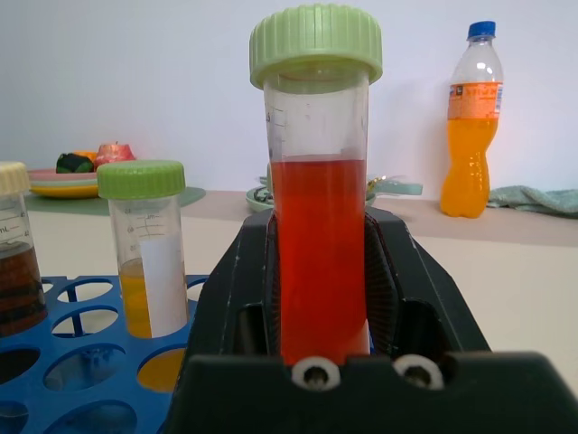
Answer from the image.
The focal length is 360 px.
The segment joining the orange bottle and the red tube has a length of 46.2 cm.
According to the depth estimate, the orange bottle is 46.3 cm from the camera.
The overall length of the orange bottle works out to 25.1 cm.
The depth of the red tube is 8.4 cm.
